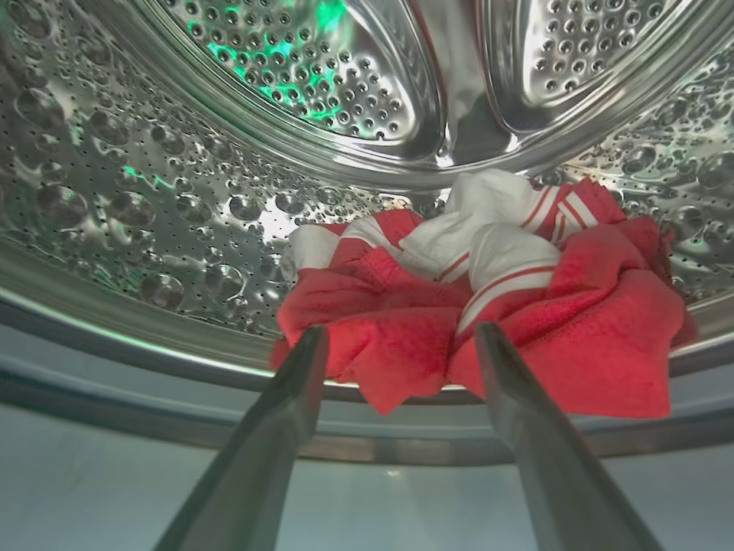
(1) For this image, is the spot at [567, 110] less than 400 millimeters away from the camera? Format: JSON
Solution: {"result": true}
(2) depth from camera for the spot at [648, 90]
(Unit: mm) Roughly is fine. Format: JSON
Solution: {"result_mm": 251}
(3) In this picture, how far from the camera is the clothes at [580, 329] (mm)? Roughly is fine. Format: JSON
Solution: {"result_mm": 104}
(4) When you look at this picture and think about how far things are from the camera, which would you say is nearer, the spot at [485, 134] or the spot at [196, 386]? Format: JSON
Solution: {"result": "spot at [196, 386]"}
